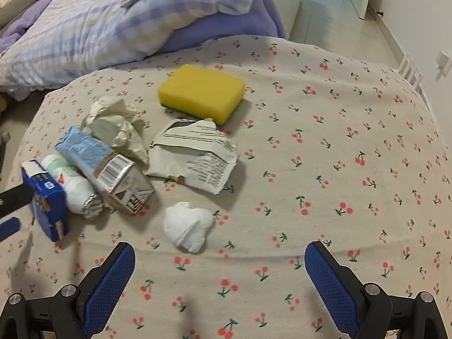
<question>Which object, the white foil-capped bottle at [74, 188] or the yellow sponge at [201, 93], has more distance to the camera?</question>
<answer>yellow sponge</answer>
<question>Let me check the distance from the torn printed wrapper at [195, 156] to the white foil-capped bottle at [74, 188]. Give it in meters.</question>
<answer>0.126</answer>
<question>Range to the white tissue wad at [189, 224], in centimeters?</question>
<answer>16.8</answer>
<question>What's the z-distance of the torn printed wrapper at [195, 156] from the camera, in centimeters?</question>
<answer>20.5</answer>
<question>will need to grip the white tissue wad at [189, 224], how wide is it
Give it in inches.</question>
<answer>1.5</answer>
